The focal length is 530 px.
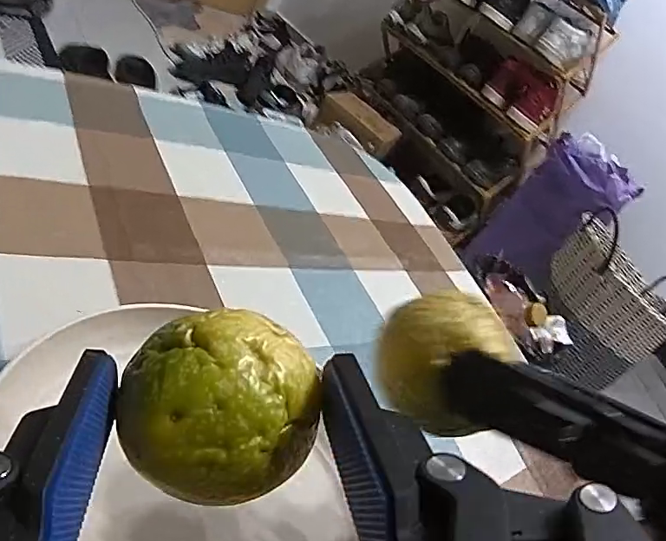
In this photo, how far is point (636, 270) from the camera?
1.474 metres

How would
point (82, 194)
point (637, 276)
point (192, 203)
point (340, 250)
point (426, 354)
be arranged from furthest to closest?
point (637, 276) > point (340, 250) > point (192, 203) > point (82, 194) > point (426, 354)

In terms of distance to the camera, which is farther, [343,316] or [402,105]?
[402,105]

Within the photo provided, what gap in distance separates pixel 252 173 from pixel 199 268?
0.144 metres

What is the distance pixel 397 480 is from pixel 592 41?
1.748 m

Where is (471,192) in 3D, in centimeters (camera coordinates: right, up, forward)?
(46.6, 24.7, 172.5)

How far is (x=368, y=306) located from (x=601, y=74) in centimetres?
170.7

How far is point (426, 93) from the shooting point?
1923 mm

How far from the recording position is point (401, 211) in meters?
0.560

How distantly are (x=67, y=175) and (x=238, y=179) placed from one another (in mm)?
148

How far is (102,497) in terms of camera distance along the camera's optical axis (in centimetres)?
18.4

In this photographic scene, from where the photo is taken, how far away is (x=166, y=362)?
0.336 ft

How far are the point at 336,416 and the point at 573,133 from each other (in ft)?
6.290

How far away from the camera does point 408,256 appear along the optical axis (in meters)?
0.497

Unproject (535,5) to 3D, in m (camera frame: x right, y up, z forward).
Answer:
(0.698, 0.819, 1.491)

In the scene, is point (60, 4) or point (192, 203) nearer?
point (192, 203)

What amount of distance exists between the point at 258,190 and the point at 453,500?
37.3 cm

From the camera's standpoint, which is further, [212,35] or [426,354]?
[212,35]

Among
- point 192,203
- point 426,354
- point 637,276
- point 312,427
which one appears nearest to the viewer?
point 312,427

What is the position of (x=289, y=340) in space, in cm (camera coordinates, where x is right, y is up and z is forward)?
(-1.0, -1.6, 11.9)

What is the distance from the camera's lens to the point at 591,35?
1.419m

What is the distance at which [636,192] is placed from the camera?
137.7cm

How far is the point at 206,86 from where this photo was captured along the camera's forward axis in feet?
5.559
